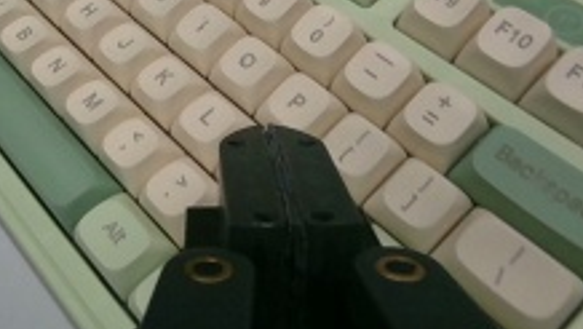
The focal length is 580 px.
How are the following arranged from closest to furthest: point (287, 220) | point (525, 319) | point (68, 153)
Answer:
point (287, 220) < point (525, 319) < point (68, 153)

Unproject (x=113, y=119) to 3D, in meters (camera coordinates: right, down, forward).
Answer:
(-0.049, -0.012, 0.154)

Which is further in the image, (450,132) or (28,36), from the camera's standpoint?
(28,36)

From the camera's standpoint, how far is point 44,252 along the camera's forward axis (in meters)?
0.144

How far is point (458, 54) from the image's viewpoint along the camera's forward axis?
15.5 cm

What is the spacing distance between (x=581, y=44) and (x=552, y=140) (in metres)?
0.029

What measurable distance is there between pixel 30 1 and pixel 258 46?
0.276 feet

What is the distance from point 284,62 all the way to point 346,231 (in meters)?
0.089

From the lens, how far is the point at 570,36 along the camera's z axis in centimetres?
15.5

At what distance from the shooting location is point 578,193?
13.1 centimetres

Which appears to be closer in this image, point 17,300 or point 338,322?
point 338,322

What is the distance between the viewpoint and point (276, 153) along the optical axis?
0.094 m

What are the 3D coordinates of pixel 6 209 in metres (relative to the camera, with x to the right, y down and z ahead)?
(-0.077, 0.013, 0.150)

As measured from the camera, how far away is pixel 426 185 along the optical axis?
137 millimetres

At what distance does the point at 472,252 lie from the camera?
130 millimetres

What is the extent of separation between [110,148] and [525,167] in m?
0.099

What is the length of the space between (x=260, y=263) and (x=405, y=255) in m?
0.018

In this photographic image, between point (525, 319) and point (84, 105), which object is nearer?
point (525, 319)

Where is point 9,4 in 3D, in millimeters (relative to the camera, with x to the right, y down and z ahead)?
(-91, -52, 175)

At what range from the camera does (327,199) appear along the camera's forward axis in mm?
81

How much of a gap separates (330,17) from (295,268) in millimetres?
97

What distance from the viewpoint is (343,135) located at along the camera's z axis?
145mm

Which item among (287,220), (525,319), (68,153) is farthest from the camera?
(68,153)
